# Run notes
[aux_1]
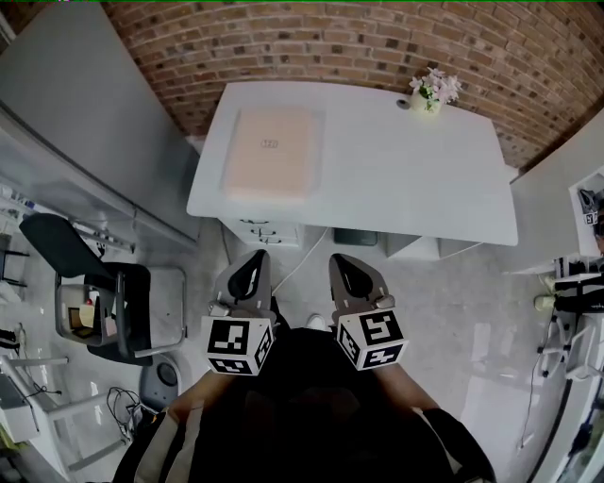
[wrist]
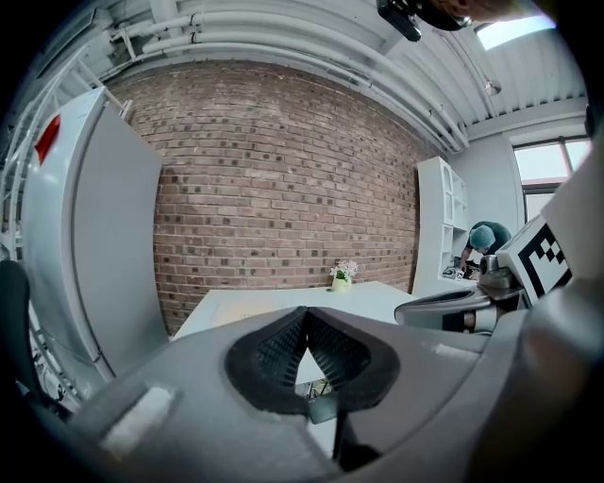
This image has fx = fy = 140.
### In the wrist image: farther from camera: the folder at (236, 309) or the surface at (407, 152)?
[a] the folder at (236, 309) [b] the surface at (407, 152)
b

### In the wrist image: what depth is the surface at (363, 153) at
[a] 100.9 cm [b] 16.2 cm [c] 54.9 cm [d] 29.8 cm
a

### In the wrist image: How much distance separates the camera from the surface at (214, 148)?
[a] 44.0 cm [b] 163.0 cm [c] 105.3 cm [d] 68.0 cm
d

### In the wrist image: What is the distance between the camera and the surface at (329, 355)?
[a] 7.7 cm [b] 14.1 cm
a

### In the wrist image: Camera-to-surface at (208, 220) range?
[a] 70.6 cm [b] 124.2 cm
a

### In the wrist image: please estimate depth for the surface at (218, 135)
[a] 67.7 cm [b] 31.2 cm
a

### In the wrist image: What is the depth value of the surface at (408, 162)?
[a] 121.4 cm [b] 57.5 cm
a

